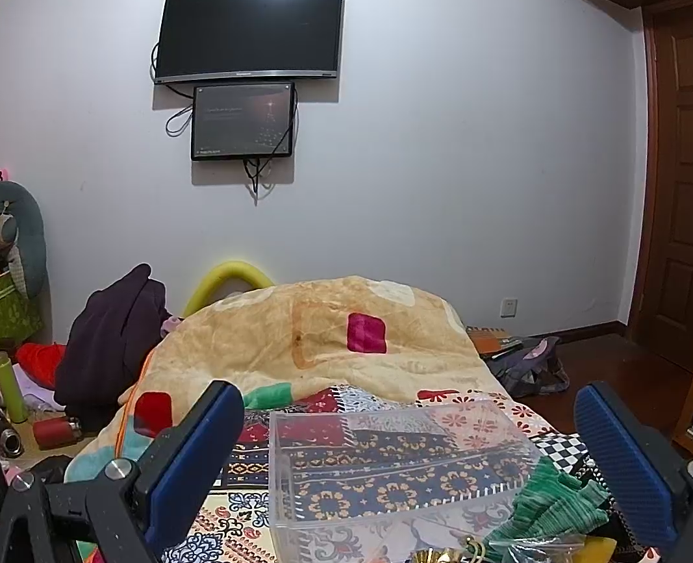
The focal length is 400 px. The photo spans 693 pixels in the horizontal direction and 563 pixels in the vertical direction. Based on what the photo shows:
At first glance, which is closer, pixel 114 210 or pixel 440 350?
pixel 440 350

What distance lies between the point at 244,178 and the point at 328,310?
89.2cm

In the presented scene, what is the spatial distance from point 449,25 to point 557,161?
0.85 m

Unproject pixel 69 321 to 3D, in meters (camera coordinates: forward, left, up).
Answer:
(1.513, 1.296, -0.190)

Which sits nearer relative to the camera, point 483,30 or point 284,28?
point 284,28

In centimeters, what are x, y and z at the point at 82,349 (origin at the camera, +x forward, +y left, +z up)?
(75.2, 60.5, -15.3)

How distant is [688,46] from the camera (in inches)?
47.97

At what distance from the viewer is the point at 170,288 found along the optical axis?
1.57m

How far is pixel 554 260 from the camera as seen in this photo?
1.86 metres

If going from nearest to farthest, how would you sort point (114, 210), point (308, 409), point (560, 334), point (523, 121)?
point (308, 409)
point (114, 210)
point (523, 121)
point (560, 334)

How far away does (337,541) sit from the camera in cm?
26.5

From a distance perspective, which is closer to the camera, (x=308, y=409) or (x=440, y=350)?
(x=308, y=409)

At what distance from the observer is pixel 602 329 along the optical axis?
6.704ft

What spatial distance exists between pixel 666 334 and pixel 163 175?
2585 millimetres

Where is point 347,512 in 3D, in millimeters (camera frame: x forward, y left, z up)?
(354, 7, -231)

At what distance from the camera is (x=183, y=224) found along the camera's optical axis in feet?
4.97

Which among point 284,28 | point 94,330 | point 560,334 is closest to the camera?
point 94,330

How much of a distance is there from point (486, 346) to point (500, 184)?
742 mm

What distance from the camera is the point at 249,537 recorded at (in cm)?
31.4

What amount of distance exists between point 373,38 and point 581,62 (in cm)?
112.4

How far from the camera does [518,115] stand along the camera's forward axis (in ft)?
5.30

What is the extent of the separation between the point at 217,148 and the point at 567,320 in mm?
1961

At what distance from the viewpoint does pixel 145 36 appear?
1269 mm
